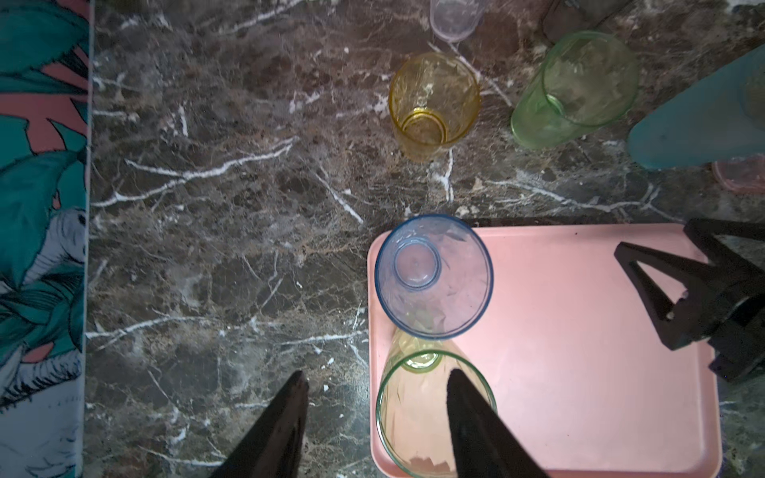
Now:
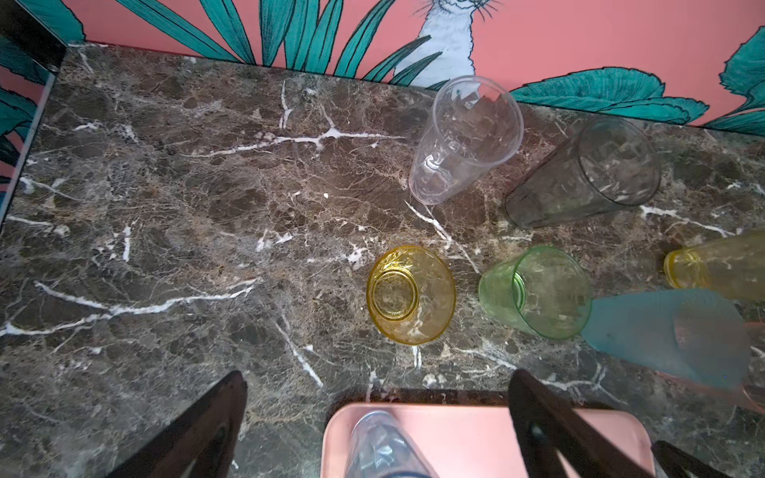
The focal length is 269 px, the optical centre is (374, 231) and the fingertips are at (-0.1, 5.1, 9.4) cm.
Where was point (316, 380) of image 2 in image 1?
[356, 218]
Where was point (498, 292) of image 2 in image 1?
[533, 114]
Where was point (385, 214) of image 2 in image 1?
[407, 59]
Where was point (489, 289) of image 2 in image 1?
[522, 116]
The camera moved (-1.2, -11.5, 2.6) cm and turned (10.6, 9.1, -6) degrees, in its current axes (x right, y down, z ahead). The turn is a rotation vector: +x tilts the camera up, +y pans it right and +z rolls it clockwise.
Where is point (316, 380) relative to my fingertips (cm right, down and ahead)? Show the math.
In image 1: (356, 218)
Lens distortion: small, but non-square pixels can throw off triangulation
Depth by eye: about 30.3 cm
Right of the camera: about -6.5 cm
Down from the camera: about 15.7 cm
From the fingertips = (right, down, depth) - fingertips = (-6.5, 15.7, 30.3) - (-0.1, 5.1, 9.4) = (-6.4, 10.6, 20.9) cm
Between the fingers? no
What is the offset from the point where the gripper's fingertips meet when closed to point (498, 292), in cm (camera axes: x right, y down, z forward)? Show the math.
In image 1: (533, 114)
Lens distortion: small, but non-square pixels can throw off triangulation
Depth by eye: about 28.2 cm
Right of the camera: about 13.1 cm
Down from the camera: about 6.0 cm
From the fingertips = (right, down, depth) - fingertips = (13.1, 6.0, 28.2) - (-0.1, 5.1, 9.4) = (13.2, 0.9, 18.8) cm
Between the fingers? no
